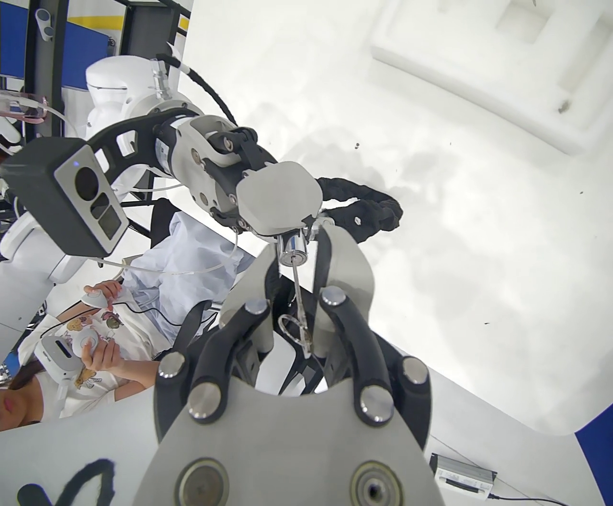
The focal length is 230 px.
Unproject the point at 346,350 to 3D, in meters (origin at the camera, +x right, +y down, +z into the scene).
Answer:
(0.015, 0.032, 0.070)

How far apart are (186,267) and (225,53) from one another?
516 mm

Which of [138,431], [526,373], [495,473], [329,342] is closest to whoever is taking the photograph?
[329,342]

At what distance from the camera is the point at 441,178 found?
1.091ft

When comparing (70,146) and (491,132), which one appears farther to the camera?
(491,132)

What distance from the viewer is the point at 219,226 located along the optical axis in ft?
1.848

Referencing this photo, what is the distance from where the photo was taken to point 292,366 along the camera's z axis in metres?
0.504

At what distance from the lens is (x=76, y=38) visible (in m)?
1.271

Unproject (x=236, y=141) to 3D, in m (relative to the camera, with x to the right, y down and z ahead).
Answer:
(-0.038, -0.065, 0.140)

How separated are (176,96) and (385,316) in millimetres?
441

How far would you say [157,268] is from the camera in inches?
29.05

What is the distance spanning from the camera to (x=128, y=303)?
28.90 inches

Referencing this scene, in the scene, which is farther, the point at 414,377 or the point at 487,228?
the point at 487,228

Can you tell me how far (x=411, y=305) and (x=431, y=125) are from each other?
0.950 feet

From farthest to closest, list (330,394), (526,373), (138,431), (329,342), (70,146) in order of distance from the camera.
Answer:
(526,373), (138,431), (70,146), (329,342), (330,394)

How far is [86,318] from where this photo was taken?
0.694m

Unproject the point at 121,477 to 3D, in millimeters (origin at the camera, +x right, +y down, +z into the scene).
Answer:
(-188, 247, 218)

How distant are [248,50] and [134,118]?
1.238ft

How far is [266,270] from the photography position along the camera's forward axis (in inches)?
4.18

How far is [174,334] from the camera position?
2.527ft

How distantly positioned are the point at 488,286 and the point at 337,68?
1.383 feet

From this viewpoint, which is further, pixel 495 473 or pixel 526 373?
pixel 495 473

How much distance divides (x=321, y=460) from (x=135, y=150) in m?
0.237
